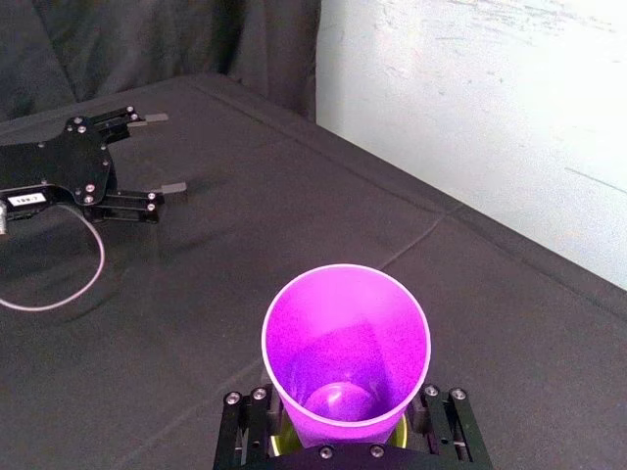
pixel <15, 211>-pixel <340, 360> closer to camera: pixel <340, 360>
pixel <340, 360> → the purple cup seen at <346, 344> length: 1.1 cm
the purple cup seen at <346, 344> depth (from camera): 18.2 cm
pixel <275, 147> depth: 54.7 cm
closer: pixel <172, 428> or pixel <262, 312>: pixel <172, 428>
pixel <479, 239> depth from viewpoint: 41.0 cm
pixel <189, 343> depth (from camera): 31.9 cm
distance between pixel <479, 239> and pixel <189, 343>: 30.5 cm
